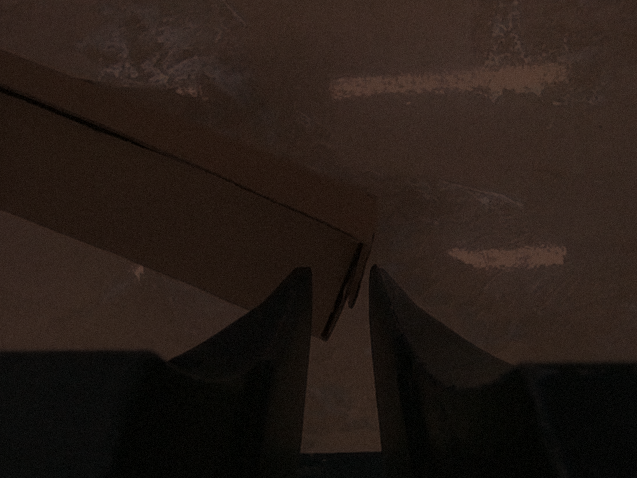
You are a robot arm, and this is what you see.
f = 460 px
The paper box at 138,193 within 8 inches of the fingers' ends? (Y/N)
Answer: Y
